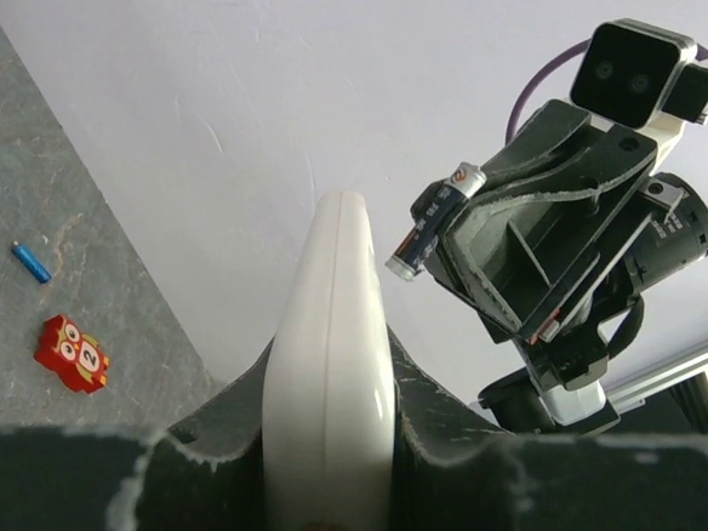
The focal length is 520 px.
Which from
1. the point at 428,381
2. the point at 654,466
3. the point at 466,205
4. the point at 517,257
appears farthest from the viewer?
the point at 517,257

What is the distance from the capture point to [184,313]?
31.97 inches

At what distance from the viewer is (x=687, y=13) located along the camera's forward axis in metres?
0.755

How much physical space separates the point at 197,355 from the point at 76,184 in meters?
0.285

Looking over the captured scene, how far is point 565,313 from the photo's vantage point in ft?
0.764

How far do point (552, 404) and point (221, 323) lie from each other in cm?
50.9

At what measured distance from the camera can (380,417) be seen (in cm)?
7.2

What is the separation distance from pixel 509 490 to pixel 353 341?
0.048 m

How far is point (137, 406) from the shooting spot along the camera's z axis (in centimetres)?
55.4

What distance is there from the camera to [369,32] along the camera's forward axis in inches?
29.24

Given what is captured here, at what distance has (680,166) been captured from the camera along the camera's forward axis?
80.2 centimetres

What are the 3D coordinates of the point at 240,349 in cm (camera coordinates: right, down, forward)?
(-18.2, 13.5, 83.3)

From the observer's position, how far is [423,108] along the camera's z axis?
769 mm

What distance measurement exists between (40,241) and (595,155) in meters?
0.522

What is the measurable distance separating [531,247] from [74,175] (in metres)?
0.623

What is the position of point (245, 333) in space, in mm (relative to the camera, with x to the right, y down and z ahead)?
(-173, 109, 828)

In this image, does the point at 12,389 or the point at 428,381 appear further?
the point at 12,389

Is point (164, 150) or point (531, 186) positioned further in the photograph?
point (164, 150)

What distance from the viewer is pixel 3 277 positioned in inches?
17.65

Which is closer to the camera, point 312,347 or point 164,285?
point 312,347

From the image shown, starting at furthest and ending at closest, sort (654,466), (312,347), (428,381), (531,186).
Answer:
(531,186)
(428,381)
(312,347)
(654,466)

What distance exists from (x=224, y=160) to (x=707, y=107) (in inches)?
25.09

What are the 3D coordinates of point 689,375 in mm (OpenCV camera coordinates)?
(561, 184, 879)
